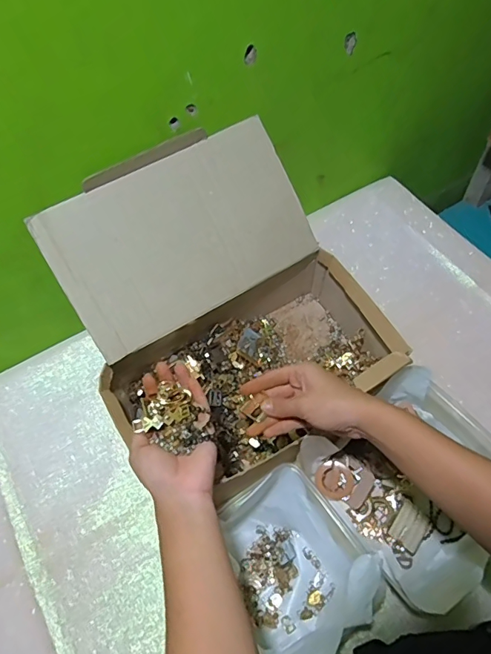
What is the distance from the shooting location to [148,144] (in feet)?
1.735

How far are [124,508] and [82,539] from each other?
5.7 centimetres

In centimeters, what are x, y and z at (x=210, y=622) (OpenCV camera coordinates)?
(-2.6, 21.5, 33.0)

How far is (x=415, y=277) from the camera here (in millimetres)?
708

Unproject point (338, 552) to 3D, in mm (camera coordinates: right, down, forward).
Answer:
(103, 251, 504)

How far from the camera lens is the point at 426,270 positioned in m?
0.711

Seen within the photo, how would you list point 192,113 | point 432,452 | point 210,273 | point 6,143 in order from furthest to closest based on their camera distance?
1. point 210,273
2. point 192,113
3. point 6,143
4. point 432,452

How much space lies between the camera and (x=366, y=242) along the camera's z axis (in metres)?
0.756

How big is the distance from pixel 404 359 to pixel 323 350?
5.59 inches

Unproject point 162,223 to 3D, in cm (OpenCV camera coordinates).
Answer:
(-10.3, -12.8, 56.3)

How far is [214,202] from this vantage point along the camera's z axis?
57.6 centimetres

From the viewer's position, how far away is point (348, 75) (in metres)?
0.621

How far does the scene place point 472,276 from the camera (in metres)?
0.698

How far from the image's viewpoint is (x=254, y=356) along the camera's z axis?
2.071 ft

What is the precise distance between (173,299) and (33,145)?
0.739ft

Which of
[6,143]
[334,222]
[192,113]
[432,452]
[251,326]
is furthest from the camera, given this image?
[334,222]

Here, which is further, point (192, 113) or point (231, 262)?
point (231, 262)

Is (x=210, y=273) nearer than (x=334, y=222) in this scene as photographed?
Yes

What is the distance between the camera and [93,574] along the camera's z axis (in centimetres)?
52.4

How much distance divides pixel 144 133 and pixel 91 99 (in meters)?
0.065

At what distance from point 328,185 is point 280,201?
21.1 centimetres

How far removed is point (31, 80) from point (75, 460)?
1.455 ft

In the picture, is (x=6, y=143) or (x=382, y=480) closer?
(x=6, y=143)
